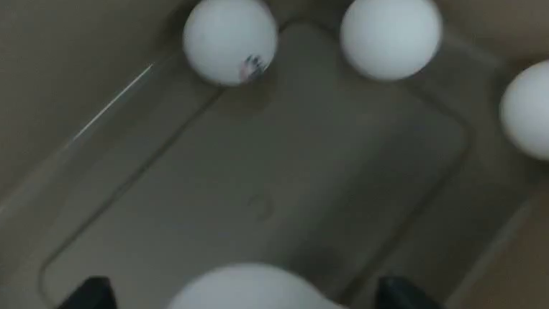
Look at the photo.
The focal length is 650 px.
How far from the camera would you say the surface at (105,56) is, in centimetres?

Depth: 28.1 centimetres.

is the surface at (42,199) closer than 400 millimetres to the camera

Yes

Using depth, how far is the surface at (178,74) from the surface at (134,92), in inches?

They're about 0.9 inches apart.

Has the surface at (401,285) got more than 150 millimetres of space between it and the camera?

No

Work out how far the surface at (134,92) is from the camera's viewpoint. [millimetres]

I'd say 300 millimetres.

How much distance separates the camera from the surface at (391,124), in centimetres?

About 29.4 centimetres.

